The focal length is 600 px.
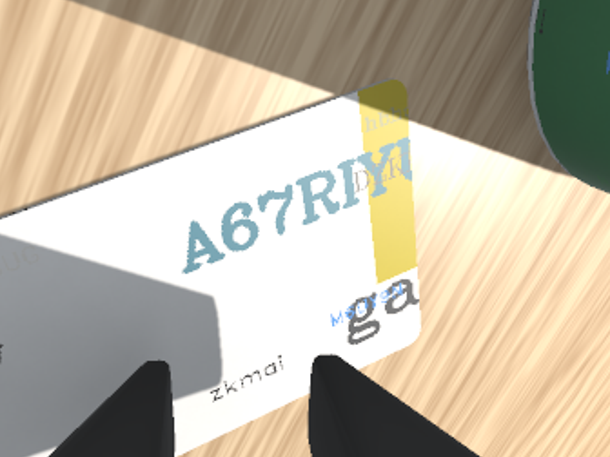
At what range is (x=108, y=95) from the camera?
7.4 centimetres

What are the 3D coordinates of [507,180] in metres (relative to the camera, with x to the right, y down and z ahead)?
(0.036, -0.009, 0.117)

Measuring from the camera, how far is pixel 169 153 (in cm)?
8.2

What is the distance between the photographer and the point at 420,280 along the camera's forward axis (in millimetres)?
117

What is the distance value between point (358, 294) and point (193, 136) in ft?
0.145

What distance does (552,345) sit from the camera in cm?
14.8

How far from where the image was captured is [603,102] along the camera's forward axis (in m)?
0.093

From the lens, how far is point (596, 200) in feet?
0.435

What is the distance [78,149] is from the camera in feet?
0.246

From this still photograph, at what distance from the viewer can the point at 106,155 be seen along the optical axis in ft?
0.253

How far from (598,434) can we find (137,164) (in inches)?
6.06

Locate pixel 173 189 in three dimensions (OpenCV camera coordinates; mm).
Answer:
(-19, -6, 83)

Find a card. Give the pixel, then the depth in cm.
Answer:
(144, 283), 8.7 cm
